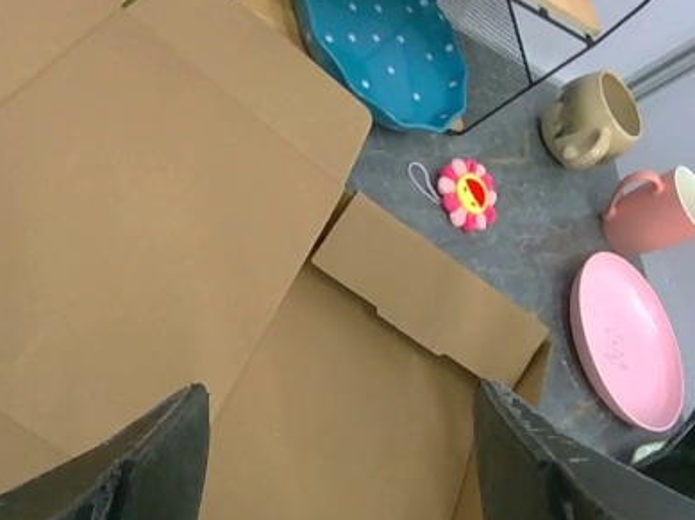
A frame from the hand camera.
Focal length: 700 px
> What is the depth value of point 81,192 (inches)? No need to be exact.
Approx. 14 in
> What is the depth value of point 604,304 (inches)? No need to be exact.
Approx. 30 in
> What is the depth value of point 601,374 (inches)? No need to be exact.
Approx. 27 in
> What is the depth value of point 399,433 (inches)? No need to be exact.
Approx. 20 in
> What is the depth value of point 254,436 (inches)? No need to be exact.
Approx. 17 in
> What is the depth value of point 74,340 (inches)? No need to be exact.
Approx. 13 in
